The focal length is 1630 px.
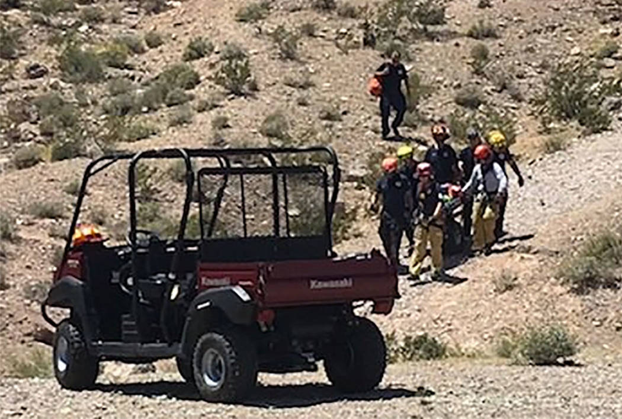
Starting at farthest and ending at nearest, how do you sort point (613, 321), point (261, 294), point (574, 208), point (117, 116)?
point (117, 116), point (574, 208), point (613, 321), point (261, 294)

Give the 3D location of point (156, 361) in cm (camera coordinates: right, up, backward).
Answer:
(-171, -168, -1806)

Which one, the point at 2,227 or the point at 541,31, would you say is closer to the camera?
the point at 2,227

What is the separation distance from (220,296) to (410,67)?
2922 centimetres

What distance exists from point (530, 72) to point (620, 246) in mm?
18694

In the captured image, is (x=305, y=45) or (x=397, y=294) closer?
(x=397, y=294)

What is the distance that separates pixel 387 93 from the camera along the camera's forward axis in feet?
122

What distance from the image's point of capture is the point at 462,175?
27.1 metres

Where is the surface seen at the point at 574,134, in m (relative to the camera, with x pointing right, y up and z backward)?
(5.89, 1.68, -36.47)

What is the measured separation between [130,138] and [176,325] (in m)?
23.2

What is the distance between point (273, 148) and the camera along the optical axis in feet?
56.3

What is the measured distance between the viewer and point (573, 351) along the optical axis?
68.5 ft

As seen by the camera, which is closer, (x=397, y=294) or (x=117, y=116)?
(x=397, y=294)

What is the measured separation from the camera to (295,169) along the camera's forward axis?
16516 millimetres

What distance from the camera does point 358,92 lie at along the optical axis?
41.8m

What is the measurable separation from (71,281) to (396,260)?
967cm

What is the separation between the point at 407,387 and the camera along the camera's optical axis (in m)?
16.8

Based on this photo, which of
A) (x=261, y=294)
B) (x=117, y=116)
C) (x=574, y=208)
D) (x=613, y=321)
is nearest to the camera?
(x=261, y=294)

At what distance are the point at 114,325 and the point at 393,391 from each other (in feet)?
9.95

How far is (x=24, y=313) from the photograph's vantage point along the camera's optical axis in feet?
92.3

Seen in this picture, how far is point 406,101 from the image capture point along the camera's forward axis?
131ft

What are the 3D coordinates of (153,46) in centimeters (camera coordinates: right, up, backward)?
(-458, 474, -4759)

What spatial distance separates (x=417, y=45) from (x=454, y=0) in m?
4.58
